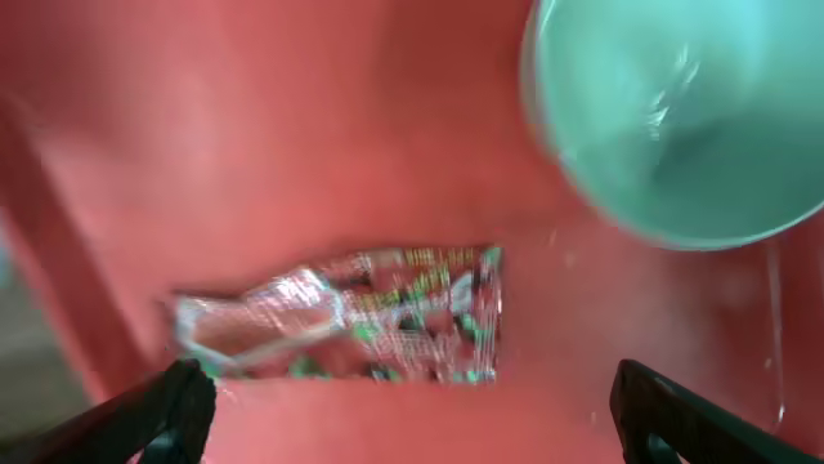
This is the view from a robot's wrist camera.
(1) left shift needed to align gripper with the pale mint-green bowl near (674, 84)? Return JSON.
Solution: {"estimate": false}
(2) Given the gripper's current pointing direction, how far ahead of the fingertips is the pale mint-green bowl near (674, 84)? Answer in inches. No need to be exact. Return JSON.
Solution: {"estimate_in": 4}
